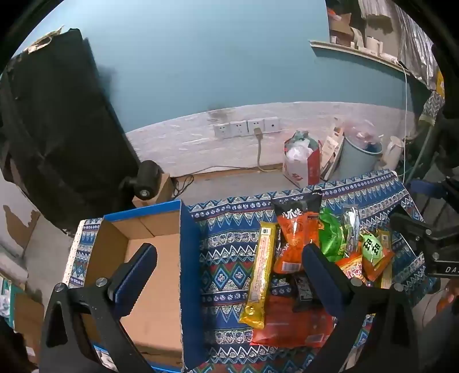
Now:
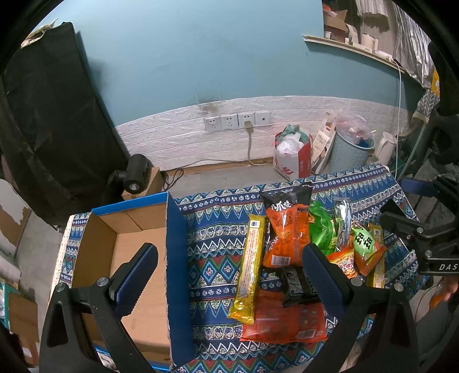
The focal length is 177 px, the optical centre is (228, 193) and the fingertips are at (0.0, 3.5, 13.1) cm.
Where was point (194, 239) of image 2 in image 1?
[206, 245]
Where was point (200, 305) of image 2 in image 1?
[212, 310]
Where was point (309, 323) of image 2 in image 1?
[318, 328]
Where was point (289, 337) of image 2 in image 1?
[298, 342]
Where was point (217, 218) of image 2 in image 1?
[228, 225]
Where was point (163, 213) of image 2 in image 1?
[177, 220]
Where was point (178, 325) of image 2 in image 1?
[190, 329]
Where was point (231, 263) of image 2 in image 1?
[242, 269]
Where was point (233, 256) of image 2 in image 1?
[245, 262]
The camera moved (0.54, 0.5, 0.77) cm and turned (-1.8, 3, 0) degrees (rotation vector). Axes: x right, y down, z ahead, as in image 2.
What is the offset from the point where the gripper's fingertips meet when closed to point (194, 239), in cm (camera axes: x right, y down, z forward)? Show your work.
Match in image 1: (206, 245)
Lens distortion: small
Without the rotation = (206, 245) rotated by (1.8, -3, 0) degrees = (197, 239)
Shift in x = 197 − 194 = 3 px, too small to triangulate
Depth ≈ 36.7 cm
Right of the camera ≈ -7.3 cm
Down from the camera ≈ 9.9 cm
Offset = (right, down, depth) − fingertips = (-7.3, 9.9, 36.7) − (0.0, 3.5, 13.1) = (-7.3, 6.4, 23.6) cm
Is that point where the fingertips would close? no
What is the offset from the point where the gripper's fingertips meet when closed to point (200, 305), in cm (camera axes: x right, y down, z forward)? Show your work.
Match in image 1: (212, 310)
Lens distortion: too large to triangulate
Depth ≈ 27.2 cm
Right of the camera ≈ -5.0 cm
Down from the camera ≈ 20.4 cm
Offset = (right, down, depth) − fingertips = (-5.0, 20.4, 27.2) − (0.0, 3.5, 13.1) = (-5.0, 16.9, 14.1) cm
Is that point where the fingertips would close? no
